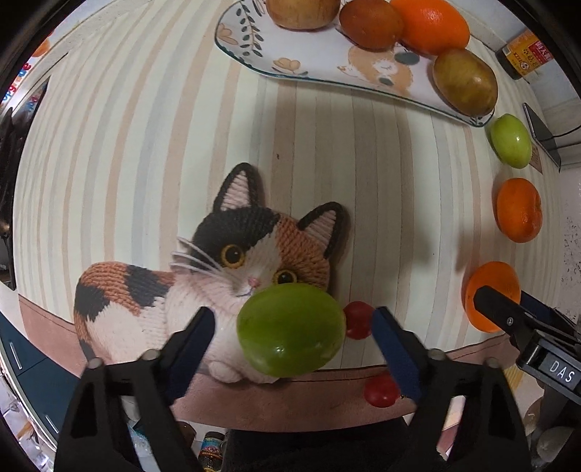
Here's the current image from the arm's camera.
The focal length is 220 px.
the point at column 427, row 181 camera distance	5.9 inches
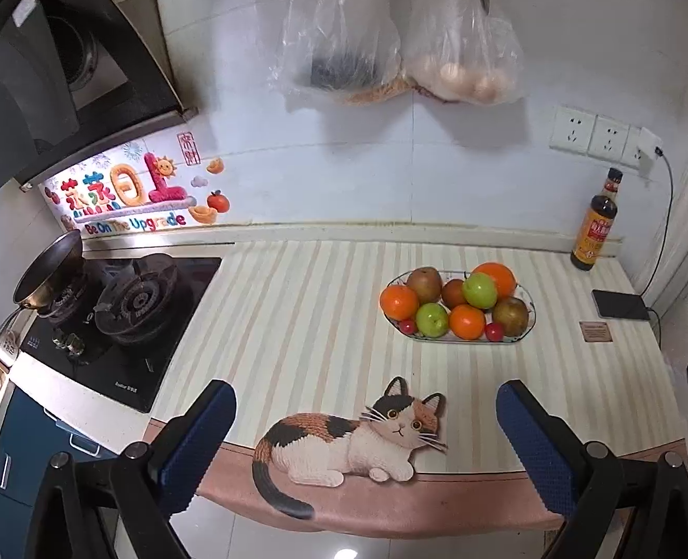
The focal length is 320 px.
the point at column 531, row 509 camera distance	11.5 inches
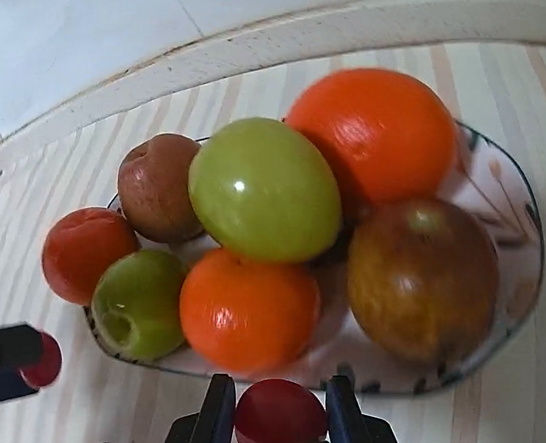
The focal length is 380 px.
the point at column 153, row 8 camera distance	11.9 inches
